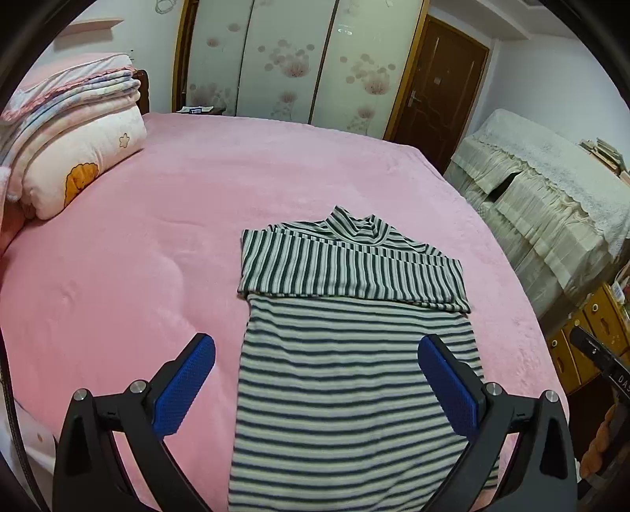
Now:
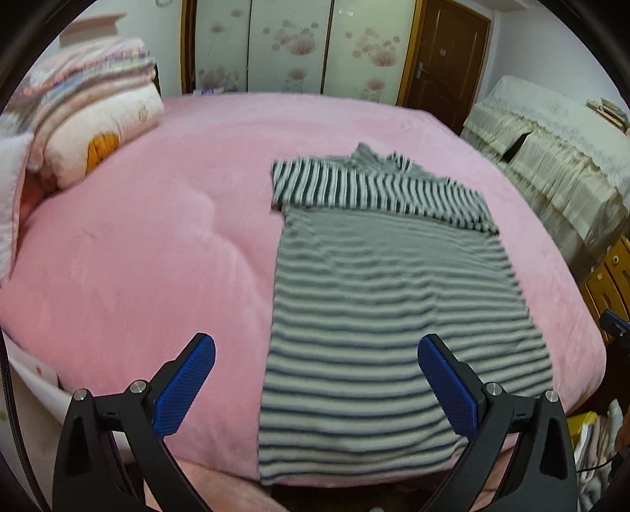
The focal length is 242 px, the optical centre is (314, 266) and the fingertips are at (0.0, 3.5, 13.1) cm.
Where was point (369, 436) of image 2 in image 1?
[324, 504]
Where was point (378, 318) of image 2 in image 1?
[332, 420]
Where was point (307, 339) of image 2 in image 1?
[266, 438]
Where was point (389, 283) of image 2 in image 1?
[346, 384]
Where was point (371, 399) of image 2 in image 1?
[323, 480]
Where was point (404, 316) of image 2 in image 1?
[356, 417]
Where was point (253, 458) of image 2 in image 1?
out of view
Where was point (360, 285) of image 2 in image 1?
[318, 387]
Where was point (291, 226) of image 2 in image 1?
[255, 320]
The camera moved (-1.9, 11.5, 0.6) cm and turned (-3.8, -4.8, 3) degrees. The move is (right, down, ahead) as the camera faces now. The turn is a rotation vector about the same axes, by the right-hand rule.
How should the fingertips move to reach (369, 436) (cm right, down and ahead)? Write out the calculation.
In image 1: (324, 504)
Lens distortion: too large to triangulate
Depth ≈ 18.2 cm
Right of the camera ≈ 5.2 cm
Down from the camera ≈ 16.0 cm
From the fingertips = (right, down, depth) - fingertips = (5.2, 16.0, 18.2) - (0.0, 3.5, 13.1) = (5.2, 12.5, 5.1) cm
Would closing now pinch that exact spot? no
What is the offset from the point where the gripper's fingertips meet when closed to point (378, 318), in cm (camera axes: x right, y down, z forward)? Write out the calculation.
In image 1: (332, 420)
Lens distortion: too large to triangulate
Depth ≈ 26.2 cm
Right of the camera ≈ 7.3 cm
Down from the camera ≈ 5.8 cm
From the fingertips = (right, down, depth) - fingertips = (7.3, 5.8, 26.2) - (0.0, 3.5, 13.1) = (7.3, 2.3, 13.1) cm
Would closing now pinch that exact spot? no
